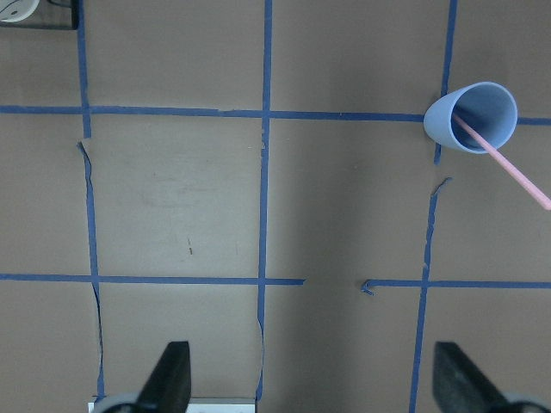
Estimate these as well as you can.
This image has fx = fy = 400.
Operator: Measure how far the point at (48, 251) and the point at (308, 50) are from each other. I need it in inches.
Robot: 17.9
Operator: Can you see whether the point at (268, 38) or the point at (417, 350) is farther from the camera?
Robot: point at (417, 350)
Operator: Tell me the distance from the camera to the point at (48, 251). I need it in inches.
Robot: 22.2
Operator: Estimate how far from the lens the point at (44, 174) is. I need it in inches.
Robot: 21.4
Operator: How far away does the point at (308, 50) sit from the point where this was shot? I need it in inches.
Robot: 20.6
